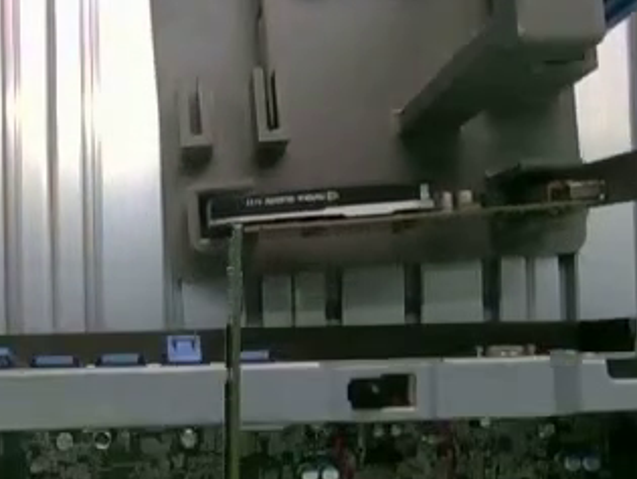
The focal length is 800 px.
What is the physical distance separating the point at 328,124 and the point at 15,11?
166 millimetres

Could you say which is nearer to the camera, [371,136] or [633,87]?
[371,136]

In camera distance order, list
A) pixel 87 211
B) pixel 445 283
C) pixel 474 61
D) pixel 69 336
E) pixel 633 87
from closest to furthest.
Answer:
1. pixel 474 61
2. pixel 69 336
3. pixel 87 211
4. pixel 445 283
5. pixel 633 87

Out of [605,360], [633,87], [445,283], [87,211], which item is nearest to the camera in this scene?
[605,360]

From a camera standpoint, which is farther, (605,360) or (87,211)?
(87,211)

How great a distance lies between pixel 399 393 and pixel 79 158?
0.228 m

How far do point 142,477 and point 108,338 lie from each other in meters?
0.068

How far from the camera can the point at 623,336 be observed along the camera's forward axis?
372 millimetres

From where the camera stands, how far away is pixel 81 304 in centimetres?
37.9

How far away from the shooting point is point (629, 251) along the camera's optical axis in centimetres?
43.5

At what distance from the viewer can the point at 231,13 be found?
1.337 ft

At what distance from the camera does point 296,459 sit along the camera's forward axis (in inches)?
14.53

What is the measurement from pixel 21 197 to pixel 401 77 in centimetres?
19.7

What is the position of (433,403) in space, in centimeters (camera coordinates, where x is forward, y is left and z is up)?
(23.2, -3.3, -4.7)

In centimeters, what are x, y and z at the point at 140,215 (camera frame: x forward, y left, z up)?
(39.0, 8.8, 1.2)

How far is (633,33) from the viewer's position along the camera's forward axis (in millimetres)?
454

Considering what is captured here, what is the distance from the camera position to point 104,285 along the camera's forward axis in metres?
0.382

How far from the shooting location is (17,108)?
0.389 meters

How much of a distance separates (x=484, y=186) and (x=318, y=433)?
147mm

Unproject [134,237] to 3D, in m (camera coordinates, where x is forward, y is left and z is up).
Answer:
(0.388, 0.090, 0.001)

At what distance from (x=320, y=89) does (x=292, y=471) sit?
0.613 feet

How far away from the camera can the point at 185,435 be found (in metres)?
0.361

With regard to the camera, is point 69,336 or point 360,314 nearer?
point 69,336
